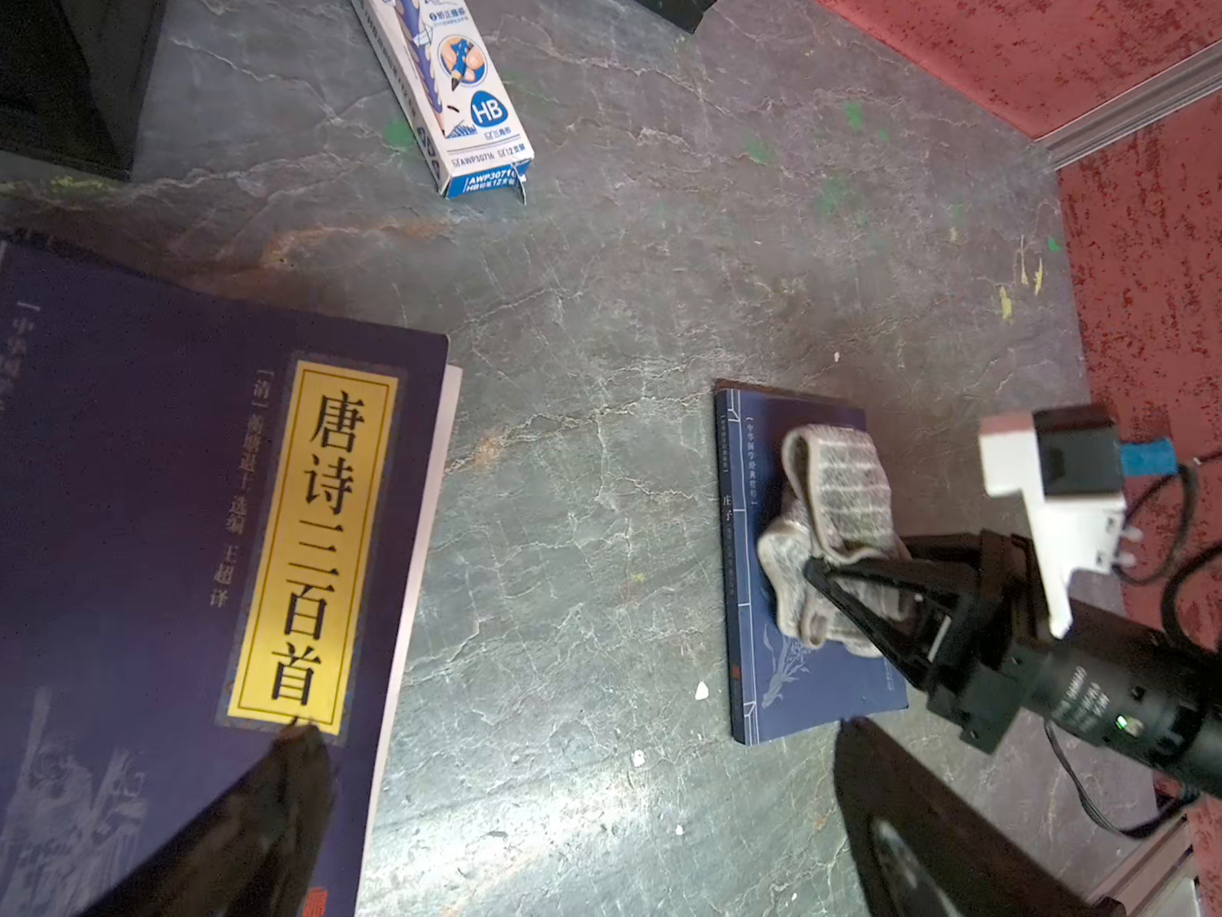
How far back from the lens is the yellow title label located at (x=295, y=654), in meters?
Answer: 0.140 m
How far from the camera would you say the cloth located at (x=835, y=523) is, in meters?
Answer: 0.289 m
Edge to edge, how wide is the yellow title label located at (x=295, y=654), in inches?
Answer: 1.2 in
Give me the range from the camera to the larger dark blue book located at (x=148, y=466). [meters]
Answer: 0.138 m
